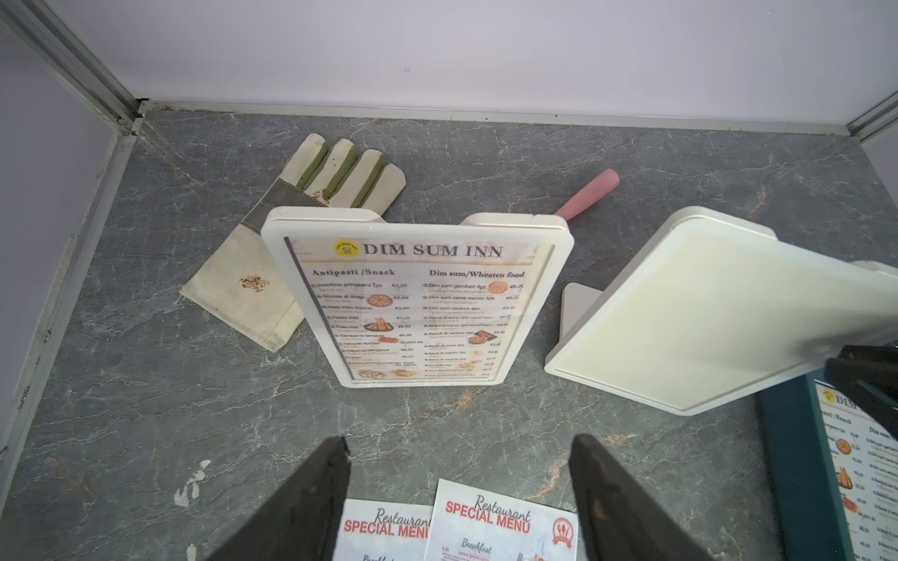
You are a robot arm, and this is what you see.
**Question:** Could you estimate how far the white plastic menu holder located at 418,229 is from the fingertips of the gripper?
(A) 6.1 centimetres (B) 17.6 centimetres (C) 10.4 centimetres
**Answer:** (C)

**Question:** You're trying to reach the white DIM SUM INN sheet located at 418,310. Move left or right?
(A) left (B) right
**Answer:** (A)

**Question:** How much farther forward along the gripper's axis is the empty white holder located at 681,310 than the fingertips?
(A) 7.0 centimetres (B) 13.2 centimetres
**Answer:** (B)

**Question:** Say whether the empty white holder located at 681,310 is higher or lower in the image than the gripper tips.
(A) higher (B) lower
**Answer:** (A)

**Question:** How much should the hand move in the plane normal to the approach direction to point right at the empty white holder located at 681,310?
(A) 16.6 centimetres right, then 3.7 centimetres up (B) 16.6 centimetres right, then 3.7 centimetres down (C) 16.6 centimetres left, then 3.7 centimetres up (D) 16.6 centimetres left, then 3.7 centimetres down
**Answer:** (B)

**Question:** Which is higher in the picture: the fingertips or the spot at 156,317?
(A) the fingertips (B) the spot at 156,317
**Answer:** (B)

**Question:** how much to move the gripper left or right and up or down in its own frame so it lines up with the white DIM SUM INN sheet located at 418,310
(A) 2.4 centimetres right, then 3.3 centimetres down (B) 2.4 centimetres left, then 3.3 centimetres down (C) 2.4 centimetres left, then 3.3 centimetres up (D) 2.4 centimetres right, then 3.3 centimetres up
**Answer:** (B)

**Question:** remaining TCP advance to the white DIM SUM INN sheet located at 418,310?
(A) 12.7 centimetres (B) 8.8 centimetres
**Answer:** (A)

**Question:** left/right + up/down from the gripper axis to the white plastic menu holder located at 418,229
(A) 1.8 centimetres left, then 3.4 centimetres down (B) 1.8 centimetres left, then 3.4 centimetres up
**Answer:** (B)

